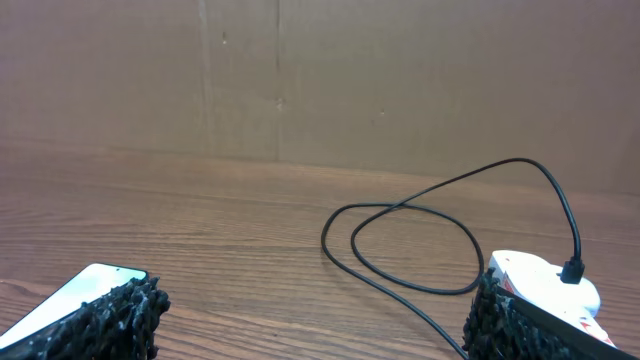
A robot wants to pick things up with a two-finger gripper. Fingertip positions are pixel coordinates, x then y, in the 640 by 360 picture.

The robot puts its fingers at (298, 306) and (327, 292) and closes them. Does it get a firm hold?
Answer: No

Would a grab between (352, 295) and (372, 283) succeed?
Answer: Yes

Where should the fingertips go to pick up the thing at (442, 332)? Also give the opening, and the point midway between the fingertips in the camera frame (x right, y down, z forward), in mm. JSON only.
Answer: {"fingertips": [[350, 301], [376, 280]], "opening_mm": 44, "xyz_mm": [49, 116, 337]}

